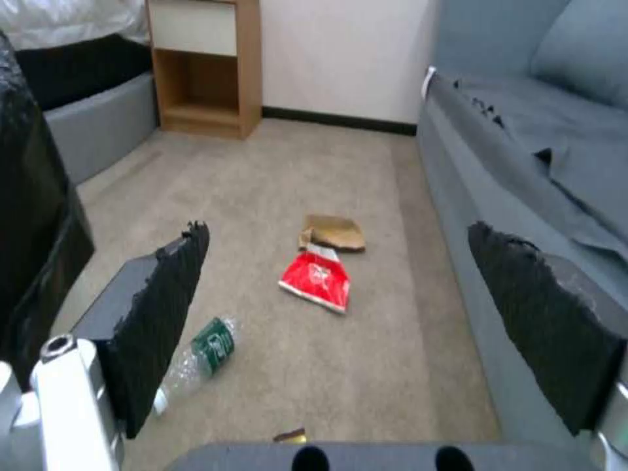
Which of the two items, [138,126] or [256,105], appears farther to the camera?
[256,105]

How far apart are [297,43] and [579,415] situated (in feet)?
5.518

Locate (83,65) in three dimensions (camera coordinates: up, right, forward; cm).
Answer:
(44.6, -79.6, 108.6)

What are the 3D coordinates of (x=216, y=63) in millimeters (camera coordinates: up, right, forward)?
(676, -508, 1637)

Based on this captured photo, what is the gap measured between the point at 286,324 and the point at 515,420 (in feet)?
1.401

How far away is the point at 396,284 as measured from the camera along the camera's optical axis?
807mm

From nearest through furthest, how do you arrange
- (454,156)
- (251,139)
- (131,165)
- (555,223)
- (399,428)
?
(555,223), (399,428), (454,156), (131,165), (251,139)

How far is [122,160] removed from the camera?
1.228 metres

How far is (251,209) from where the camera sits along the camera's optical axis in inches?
40.41

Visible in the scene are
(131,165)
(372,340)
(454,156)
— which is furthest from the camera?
(131,165)

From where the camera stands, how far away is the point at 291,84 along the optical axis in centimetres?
165.8

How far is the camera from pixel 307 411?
1.795 feet

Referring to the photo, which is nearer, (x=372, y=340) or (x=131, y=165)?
(x=372, y=340)

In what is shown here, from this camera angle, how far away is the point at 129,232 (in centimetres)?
89.2

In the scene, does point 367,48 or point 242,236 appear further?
point 367,48

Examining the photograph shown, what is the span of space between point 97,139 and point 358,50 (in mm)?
1154

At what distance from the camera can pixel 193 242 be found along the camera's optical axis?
0.339 ft

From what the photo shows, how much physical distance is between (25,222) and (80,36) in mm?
1092

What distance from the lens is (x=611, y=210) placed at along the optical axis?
0.399 meters

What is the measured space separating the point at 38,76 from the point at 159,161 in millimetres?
399

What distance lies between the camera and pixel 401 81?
158.6 centimetres

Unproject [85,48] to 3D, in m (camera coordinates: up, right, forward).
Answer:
(0.492, -0.792, 1.091)

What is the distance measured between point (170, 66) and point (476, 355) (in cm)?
153.1
